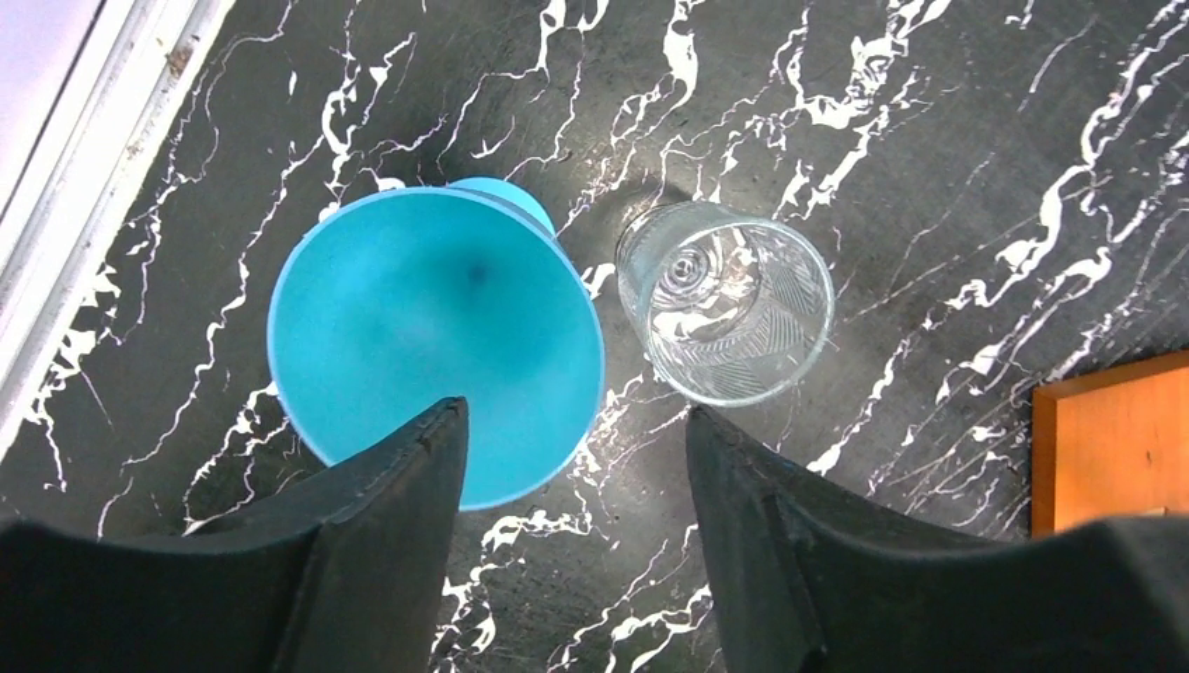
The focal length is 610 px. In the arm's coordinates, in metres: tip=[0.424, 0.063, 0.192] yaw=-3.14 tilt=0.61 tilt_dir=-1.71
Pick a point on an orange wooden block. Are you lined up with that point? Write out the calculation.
Orange wooden block: pixel (1108, 414)
Going straight down, the gripper lands at: (570, 397)
Gap right in the image ≈ 0.321 m
Gap up in the image ≈ -0.072 m
Image right, in the arm's axes = (cos(yaw), sin(yaw)) = (cos(-3.14), sin(-3.14)) = (-1.000, -0.002)
Image up, in the arm's axes = (-sin(yaw), cos(yaw)) = (0.002, -1.000)
Move = gap right × image right + gap up × image up = 0.321 × (-1.000, -0.002) + (-0.072) × (0.002, -1.000) = (-0.321, 0.071) m
Goal = tip + move = (0.424, 0.063) + (-0.321, 0.071) = (0.103, 0.134) m
Distance to move = √((-0.321)² + 0.071²) = 0.329 m
Lined up (within 0.02 m)? 0.329 ≥ 0.02, so no
